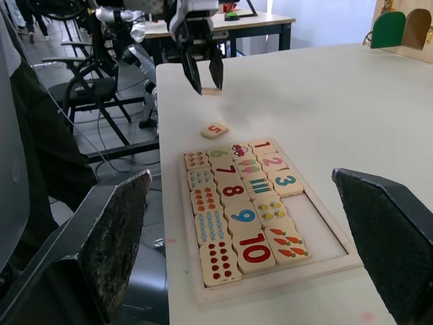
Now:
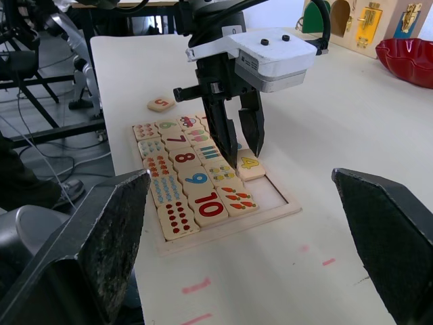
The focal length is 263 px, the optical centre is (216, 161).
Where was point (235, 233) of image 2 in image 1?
[282, 286]
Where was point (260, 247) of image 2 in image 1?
[311, 308]
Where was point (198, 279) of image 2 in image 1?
out of view
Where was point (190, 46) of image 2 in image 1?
moved
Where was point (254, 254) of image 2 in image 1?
[302, 316]
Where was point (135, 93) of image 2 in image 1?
[191, 119]
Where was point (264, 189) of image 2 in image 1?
[319, 233]
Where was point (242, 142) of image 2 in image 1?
[296, 175]
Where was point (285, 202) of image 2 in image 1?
[345, 252]
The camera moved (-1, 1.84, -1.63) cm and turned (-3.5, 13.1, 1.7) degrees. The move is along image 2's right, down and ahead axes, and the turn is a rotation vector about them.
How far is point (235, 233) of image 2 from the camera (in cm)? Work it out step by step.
Same point in image 1: (282, 286)
Lens distortion: small
With the camera's turn undone = (282, 286) rotated by (3.5, -13.1, -1.7) degrees = (223, 262)
Shift in y = 262 - 233 = 29 px
Pixels from centre = 262 - 161 = 101 px
Depth = (focal length × move down - pixels from centre × move ahead) / shift = (263 × 1.84 - 101 × (-1.63)) / 29 = (483.92 - (-164.63)) / 29 = 648.55 / 29 = 22.4 cm
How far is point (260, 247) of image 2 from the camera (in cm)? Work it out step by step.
Same point in image 1: (311, 308)
Lens distortion: small
With the camera's turn undone = (311, 308) rotated by (3.5, -13.1, -1.7) degrees = (249, 279)
Shift in y = 279 - 247 = 32 px
Pixels from centre = 279 - 161 = 118 px
Depth = (focal length × move down - pixels from centre × move ahead) / shift = (263 × 1.84 - 118 × (-1.63)) / 32 = (483.92 - (-192.34)) / 32 = 676.26 / 32 = 21.1 cm
